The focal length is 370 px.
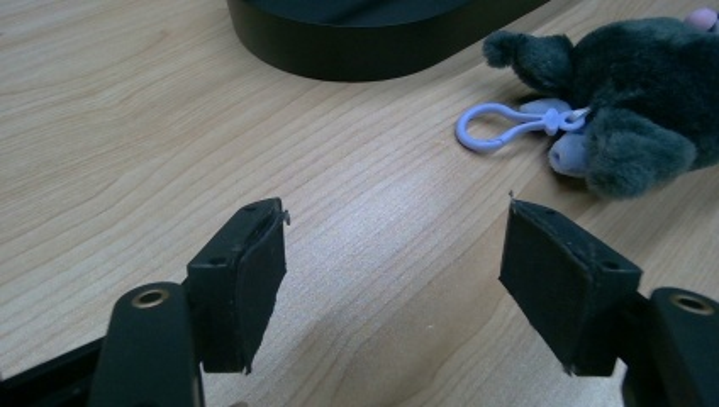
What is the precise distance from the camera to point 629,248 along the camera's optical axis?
140 mm

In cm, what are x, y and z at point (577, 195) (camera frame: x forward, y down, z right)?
(15.4, -0.3, 9.2)

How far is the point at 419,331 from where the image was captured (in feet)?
0.401

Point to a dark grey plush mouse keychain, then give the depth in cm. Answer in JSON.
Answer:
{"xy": [626, 94], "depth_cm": 13.6}

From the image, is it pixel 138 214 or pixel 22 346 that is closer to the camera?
pixel 22 346

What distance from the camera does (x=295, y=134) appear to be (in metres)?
0.172

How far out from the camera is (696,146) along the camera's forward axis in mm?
130

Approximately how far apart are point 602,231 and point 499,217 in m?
0.040

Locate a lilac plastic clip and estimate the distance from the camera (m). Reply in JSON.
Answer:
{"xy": [499, 129], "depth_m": 0.175}

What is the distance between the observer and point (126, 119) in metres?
0.177

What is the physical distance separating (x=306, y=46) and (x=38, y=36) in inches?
6.54

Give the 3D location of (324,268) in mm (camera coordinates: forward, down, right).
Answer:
(135, 24, -13)

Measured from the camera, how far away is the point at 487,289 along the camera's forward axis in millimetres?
131

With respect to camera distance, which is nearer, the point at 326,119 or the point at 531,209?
the point at 531,209

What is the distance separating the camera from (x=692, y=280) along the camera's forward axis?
0.436 feet

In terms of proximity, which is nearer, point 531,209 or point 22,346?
point 531,209

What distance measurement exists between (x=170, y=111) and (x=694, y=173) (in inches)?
9.60

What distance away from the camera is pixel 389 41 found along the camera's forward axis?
18.0 centimetres

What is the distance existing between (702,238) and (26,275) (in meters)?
0.255
